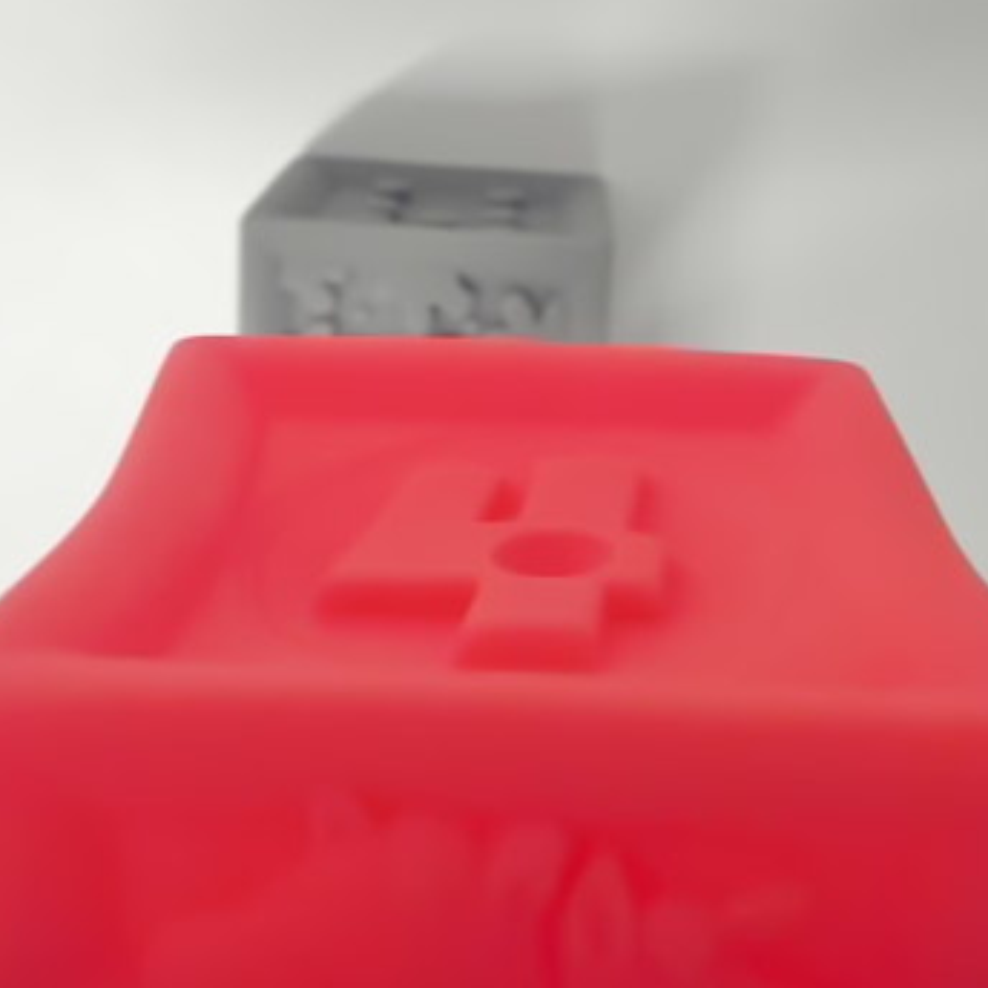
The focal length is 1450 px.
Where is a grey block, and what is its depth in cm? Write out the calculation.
Position in the image: (406, 248)
Edge pixels: (242, 244), (609, 251)
Apparent span = sqrt((609 - 242)**2 + (251 - 244)**2) = 367 px
Physical span ~ 5.4 cm
Distance from the camera = focal length * physical span / apparent span = 1450 * 5.4 / 367 = 21.3 cm
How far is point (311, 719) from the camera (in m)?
0.07
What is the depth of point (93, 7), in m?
0.25
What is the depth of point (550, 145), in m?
0.26
